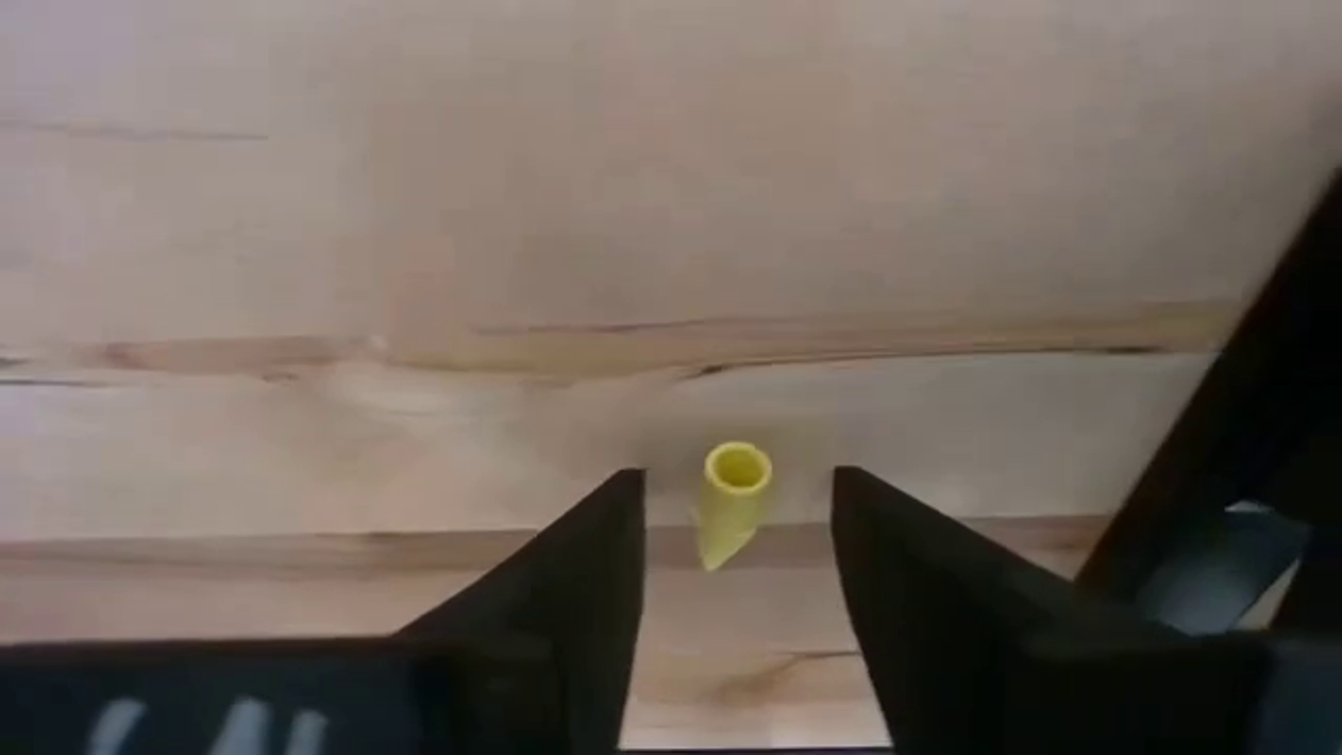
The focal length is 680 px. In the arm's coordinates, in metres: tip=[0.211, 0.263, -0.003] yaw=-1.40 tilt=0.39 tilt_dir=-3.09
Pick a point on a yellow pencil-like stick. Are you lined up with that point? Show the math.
Yellow pencil-like stick: at (739, 468)
Going straight down, the gripper lands at: (749, 491)
Gap right in the image ≈ -0.001 m
Gap up in the image ≈ 0.001 m
Image right, in the arm's axes = (cos(yaw), sin(yaw)) = (cos(-1.40), sin(-1.40)) = (0.170, -0.985)
Image up, in the arm's axes = (-sin(yaw), cos(yaw)) = (0.985, 0.170)
Move = gap right × image right + gap up × image up = -0.001 × (0.170, -0.985) + 0.001 × (0.985, 0.170) = (0.001, 0.001) m
Target = tip + move = (0.211, 0.263) + (0.001, 0.001) = (0.212, 0.264) m
Length of the move = √(0.001² + 0.001²) = 0.001 m
Lined up (within 0.02 m)? 0.001 < 0.02, so yes
